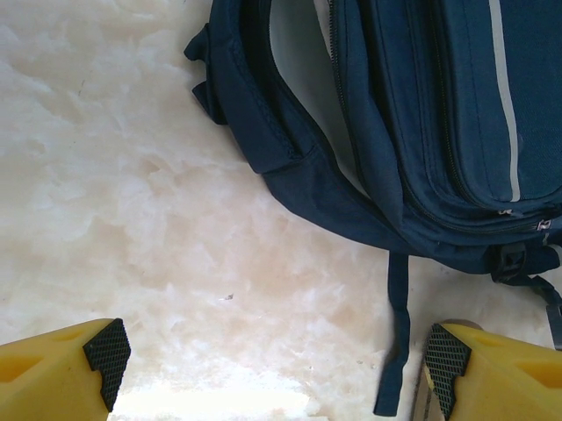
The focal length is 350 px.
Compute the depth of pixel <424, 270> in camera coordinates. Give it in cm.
It's roughly 34.3 cm from the lens.
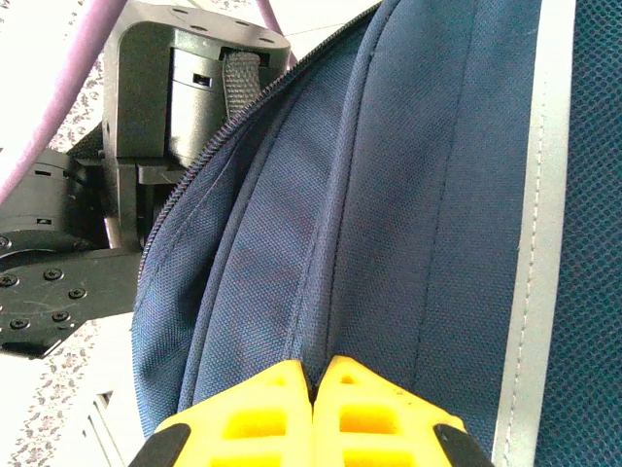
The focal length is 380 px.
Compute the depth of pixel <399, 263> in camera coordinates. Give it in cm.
It's roughly 11.5 cm from the lens.
